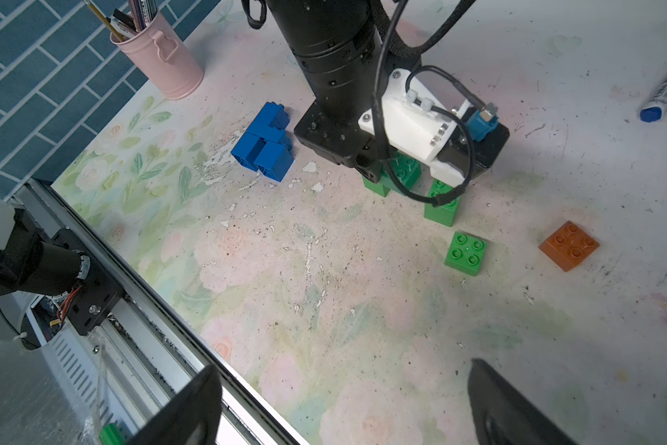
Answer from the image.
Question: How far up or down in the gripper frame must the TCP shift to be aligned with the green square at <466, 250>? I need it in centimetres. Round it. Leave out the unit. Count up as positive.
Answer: -7

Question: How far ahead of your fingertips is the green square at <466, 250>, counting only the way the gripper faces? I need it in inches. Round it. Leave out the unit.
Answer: 7

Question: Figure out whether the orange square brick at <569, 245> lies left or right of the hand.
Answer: right

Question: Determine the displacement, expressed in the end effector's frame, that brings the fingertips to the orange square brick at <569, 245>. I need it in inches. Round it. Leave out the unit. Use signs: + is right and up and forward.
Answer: 8, -2, 6

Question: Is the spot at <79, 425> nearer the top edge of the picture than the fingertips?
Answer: no

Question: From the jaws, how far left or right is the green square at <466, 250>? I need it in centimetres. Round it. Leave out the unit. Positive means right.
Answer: 13

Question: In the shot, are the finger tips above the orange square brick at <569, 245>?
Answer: no

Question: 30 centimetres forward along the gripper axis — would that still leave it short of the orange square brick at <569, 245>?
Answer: no

